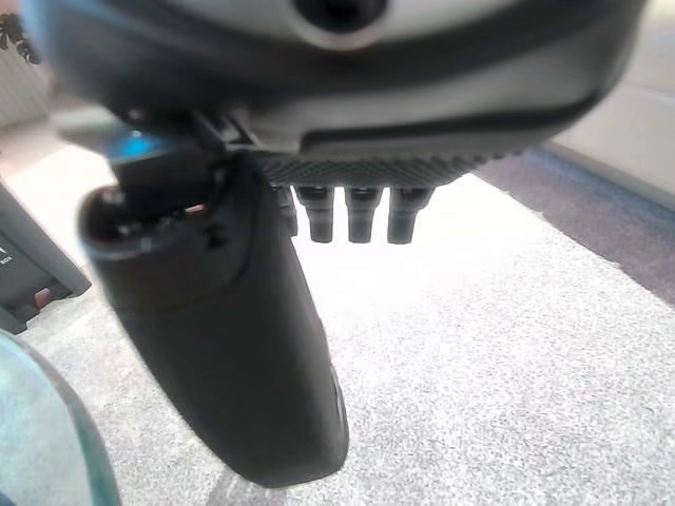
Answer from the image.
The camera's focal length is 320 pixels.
The point at (88, 332) has a depth from the camera of 0.729 m.
The point at (288, 183) has a depth from the camera of 0.081 m.
The point at (547, 332) has a depth from the camera of 0.500 m.
The point at (353, 454) has a depth from the camera of 0.435 m.
The point at (542, 421) has a depth from the camera of 0.411 m.
The point at (437, 429) has a depth from the camera of 0.434 m.
